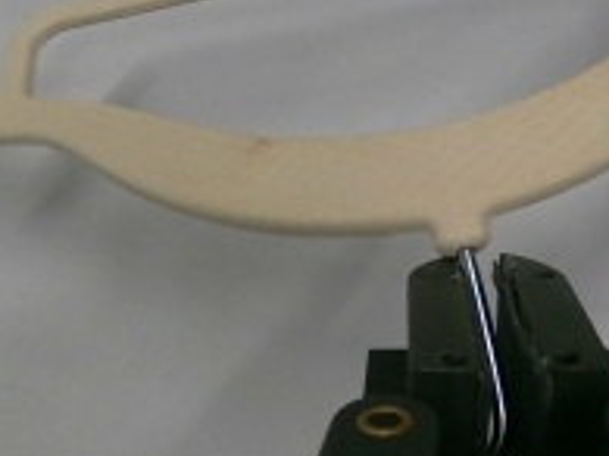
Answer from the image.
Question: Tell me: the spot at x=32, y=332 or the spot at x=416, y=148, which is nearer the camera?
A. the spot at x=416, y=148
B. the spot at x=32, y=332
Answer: A. the spot at x=416, y=148

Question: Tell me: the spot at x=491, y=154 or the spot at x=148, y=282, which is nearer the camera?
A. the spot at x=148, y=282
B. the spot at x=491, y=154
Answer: B. the spot at x=491, y=154

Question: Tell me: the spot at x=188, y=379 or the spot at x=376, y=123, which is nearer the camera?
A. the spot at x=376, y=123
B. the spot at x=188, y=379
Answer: B. the spot at x=188, y=379

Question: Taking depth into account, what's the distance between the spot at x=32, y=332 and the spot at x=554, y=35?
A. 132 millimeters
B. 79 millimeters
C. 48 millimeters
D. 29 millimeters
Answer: A. 132 millimeters

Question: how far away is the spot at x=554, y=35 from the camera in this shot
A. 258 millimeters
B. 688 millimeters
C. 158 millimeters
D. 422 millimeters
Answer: C. 158 millimeters

